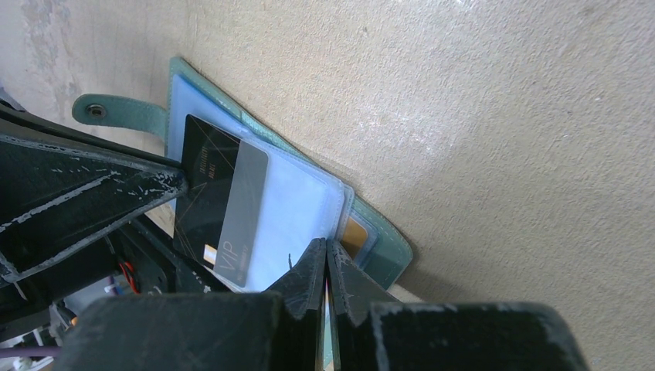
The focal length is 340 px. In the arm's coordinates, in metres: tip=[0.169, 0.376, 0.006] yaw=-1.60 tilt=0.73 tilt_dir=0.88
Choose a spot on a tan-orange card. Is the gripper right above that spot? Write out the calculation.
Tan-orange card: pixel (355, 230)
Where the gripper would land: (339, 241)
Offset right in the picture ≈ 0.011 m
Offset up in the picture ≈ 0.011 m
Picture right, in the arm's axes = (cos(yaw), sin(yaw)) = (cos(-1.60), sin(-1.60)) = (-0.029, -1.000)
Picture up, in the arm's axes = (-sin(yaw), cos(yaw)) = (1.000, -0.029)
Move = offset right × picture right + offset up × picture up = 0.011 × (-0.029, -1.000) + 0.011 × (1.000, -0.029) = (0.011, -0.011) m
Target = tip + move = (0.169, 0.376) + (0.011, -0.011) = (0.180, 0.365) m
Distance to move = √(0.011² + (-0.011)²) = 0.016 m
Lined up (within 0.02 m)? 0.016 < 0.02, so yes
